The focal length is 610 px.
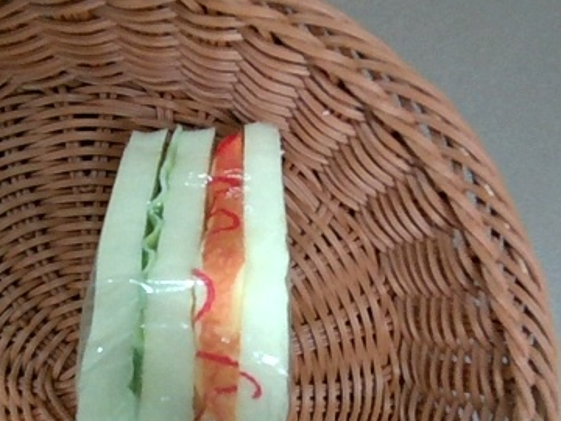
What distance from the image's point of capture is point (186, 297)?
0.133 metres

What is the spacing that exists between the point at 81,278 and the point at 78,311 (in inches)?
0.49

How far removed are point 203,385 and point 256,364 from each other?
0.040ft

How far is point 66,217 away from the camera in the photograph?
0.210m

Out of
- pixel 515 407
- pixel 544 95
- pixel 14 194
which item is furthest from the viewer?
pixel 544 95

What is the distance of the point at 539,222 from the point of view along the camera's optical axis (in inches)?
9.37

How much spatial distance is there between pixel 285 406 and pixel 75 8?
0.401ft

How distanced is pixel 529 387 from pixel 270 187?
0.334 ft

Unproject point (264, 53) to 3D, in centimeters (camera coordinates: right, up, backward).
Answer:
(-0.5, 4.4, -17.7)

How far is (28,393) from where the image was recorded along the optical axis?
21.4 centimetres

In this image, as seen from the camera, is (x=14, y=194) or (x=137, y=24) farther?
(x=14, y=194)

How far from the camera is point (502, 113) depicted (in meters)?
0.232

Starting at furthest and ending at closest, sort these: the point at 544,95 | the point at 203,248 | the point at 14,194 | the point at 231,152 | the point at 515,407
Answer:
the point at 544,95 → the point at 14,194 → the point at 515,407 → the point at 231,152 → the point at 203,248

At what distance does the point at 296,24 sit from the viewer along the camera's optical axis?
0.170 meters

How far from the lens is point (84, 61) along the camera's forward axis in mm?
195

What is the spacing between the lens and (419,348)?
0.220m

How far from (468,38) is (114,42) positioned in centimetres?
12.6

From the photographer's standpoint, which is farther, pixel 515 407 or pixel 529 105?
pixel 529 105

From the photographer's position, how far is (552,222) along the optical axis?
23.9cm

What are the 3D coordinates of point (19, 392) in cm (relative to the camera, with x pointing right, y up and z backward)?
(-9.7, -6.7, -21.5)

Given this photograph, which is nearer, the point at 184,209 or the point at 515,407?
the point at 184,209

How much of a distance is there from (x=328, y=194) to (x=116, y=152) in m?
0.075

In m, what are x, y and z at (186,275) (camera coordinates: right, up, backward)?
(-0.022, -0.015, -0.136)
